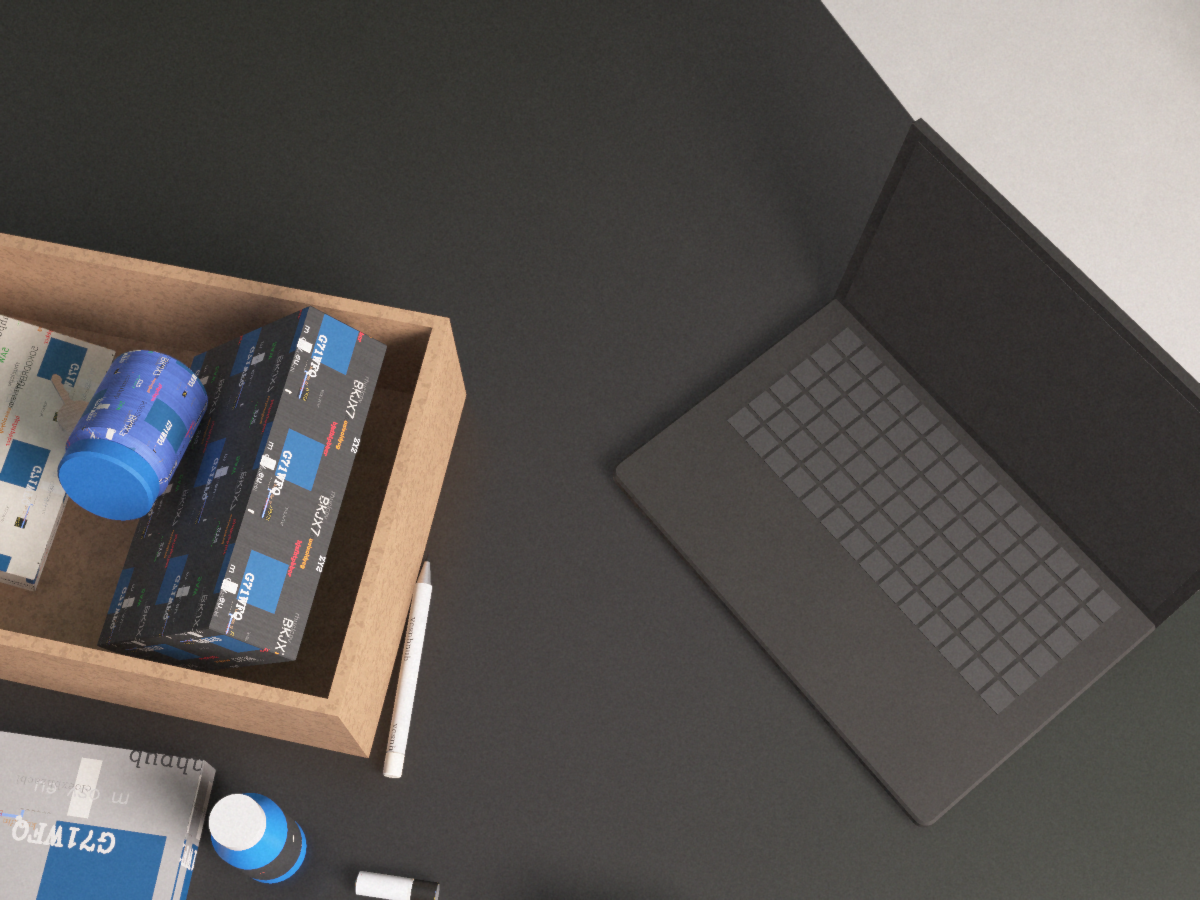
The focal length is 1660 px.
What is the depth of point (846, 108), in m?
1.24
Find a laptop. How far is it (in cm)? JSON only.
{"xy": [940, 486], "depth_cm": 111.6}
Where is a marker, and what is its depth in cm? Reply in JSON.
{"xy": [408, 674], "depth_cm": 107.5}
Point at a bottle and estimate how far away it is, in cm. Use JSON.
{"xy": [257, 837], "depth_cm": 95.1}
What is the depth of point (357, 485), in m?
1.13
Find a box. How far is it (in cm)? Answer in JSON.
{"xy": [249, 500], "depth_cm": 96.5}
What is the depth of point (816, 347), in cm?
115.7
